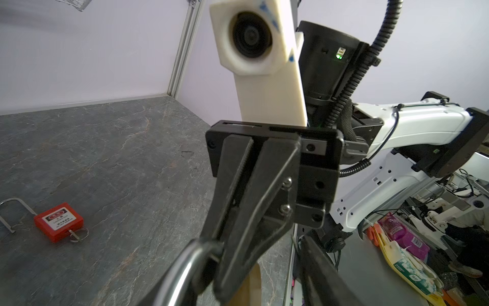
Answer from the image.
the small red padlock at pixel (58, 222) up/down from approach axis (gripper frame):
5.0 inches down
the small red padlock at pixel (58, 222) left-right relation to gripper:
Left
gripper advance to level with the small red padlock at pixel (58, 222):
5.3 inches
